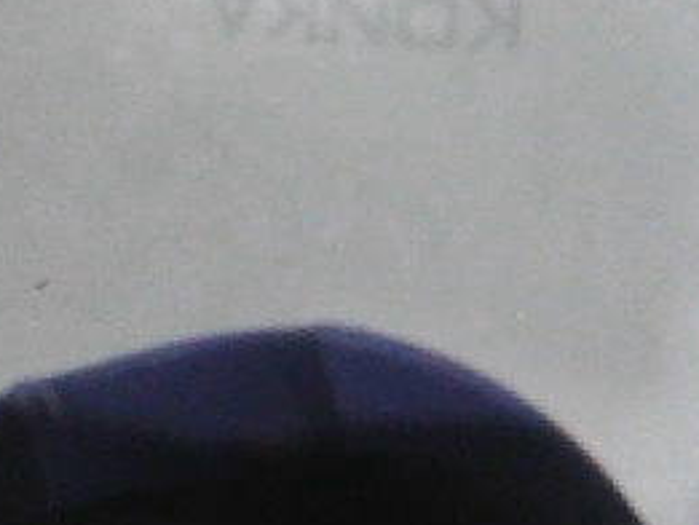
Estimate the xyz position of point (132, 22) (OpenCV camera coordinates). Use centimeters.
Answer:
(-2.4, -2.6, 14.2)

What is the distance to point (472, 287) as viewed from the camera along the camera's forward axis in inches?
5.81

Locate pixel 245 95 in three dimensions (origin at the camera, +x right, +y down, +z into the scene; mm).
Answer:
(-11, -18, 143)

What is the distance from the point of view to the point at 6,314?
0.15 meters

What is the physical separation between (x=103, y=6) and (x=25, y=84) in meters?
0.01

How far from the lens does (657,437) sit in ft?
0.50

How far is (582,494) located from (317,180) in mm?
59

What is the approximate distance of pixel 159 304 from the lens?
0.15 metres

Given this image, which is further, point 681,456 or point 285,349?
point 681,456

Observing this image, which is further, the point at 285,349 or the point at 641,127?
the point at 641,127

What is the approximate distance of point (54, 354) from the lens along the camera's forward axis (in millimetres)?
153

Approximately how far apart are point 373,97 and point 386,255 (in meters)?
0.02

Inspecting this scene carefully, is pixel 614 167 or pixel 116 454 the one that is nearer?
pixel 116 454

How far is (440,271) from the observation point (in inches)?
5.79

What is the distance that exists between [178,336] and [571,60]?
0.05 meters

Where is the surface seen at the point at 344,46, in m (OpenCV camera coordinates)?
(-0.001, -0.023, 0.141)

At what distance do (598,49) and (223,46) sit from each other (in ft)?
0.13

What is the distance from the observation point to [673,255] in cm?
14.5

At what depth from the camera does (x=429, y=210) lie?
145 mm

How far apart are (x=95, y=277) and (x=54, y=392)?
0.184 feet

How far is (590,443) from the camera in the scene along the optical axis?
5.99 inches
